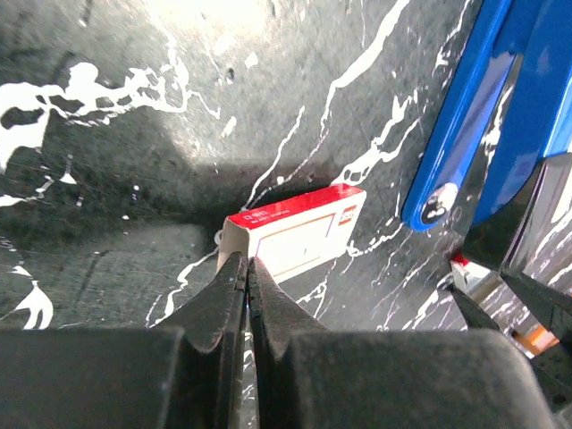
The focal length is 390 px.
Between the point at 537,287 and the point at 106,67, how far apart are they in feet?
1.09

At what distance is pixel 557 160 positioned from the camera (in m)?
0.18

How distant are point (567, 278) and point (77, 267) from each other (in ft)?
2.03

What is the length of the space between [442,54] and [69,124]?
0.510 feet

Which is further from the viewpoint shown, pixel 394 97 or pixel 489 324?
pixel 489 324

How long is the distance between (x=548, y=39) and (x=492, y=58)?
0.079ft

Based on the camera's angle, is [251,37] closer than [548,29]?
Yes

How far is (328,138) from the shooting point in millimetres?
168

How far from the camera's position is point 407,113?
18.6 cm

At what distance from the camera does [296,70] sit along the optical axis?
0.14 meters

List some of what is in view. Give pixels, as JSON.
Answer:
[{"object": "stapler", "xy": [507, 115]}]

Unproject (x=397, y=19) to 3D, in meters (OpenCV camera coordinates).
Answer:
(0.042, -0.075, 0.152)

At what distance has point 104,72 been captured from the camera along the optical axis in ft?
0.35

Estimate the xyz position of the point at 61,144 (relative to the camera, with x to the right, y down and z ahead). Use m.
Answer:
(-0.067, -0.021, 0.109)

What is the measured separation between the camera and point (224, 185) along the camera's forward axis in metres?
0.15

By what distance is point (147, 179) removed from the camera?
0.13 m

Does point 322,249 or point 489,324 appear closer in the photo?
point 322,249

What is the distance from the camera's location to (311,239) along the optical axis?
16.9 cm
